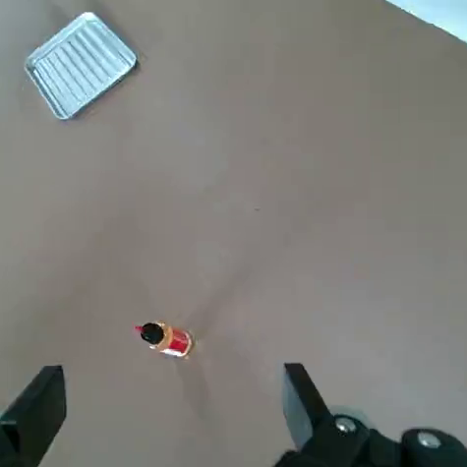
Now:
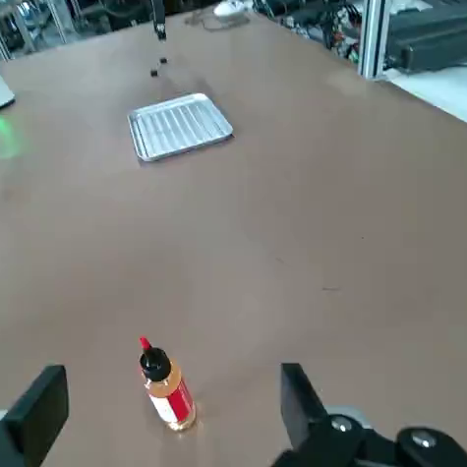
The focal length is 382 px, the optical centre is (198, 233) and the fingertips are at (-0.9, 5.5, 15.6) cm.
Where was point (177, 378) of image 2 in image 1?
[170, 333]
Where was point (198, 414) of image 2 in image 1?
[193, 338]
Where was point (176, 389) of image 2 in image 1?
[173, 339]
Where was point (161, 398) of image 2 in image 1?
[165, 349]
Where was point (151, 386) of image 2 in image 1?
[155, 347]
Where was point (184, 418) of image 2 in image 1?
[185, 348]
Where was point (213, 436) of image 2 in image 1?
[212, 351]
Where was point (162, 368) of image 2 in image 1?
[158, 335]
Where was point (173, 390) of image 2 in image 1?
[171, 341]
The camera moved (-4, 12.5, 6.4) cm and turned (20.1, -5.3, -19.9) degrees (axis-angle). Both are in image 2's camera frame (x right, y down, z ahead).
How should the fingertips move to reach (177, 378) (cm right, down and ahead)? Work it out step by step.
Match in image 1: (170, 333)
Lens distortion: small
Without the rotation = (170, 333) rotated by (-20.1, 5.3, 19.9) degrees = (140, 481)
Shift in y = 481 - 378 = 103 px
Pixels from centre = 481 - 233 = 248 px
Depth = (focal length * move down - pixels from centre * move ahead) / shift = (382 * 12.5 - 248 * 6.4) / 103 = (4775 - 1587.2) / 103 = 3187.8 / 103 = 30.9 cm
Right of the camera = (x - centre x) * depth / focal length = (177 - 198) * 30.9 / 382 = -1.7 cm
Down from the camera = (y - centre y) * depth / focal length = (378 - 233) * 30.9 / 382 = 11.7 cm
From the fingertips = (right, down, depth) - fingertips = (-1.7, 11.7, 30.9) - (-0.9, 5.5, 15.6) = (-0.8, 6.2, 15.3) cm
Between the fingers? no
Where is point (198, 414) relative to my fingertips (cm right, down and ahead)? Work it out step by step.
Match in image 1: (193, 338)
Lens distortion: small
Without the rotation = (193, 338) rotated by (-20.1, 5.3, 19.9) degrees = (162, 498)
Shift in y = 498 - 414 = 84 px
Pixels from centre = 498 - 233 = 265 px
Depth = (focal length * move down - pixels from centre * move ahead) / shift = (382 * 12.5 - 265 * 6.4) / 84 = (4775 - 1696) / 84 = 3079 / 84 = 36.7 cm
Right of the camera = (x - centre x) * depth / focal length = (198 - 198) * 36.7 / 382 = 0.0 cm
Down from the camera = (y - centre y) * depth / focal length = (414 - 233) * 36.7 / 382 = 17.4 cm
From the fingertips = (right, down, depth) - fingertips = (0.0, 17.4, 36.7) - (-0.9, 5.5, 15.6) = (0.9, 11.9, 21.1) cm
Between the fingers? no
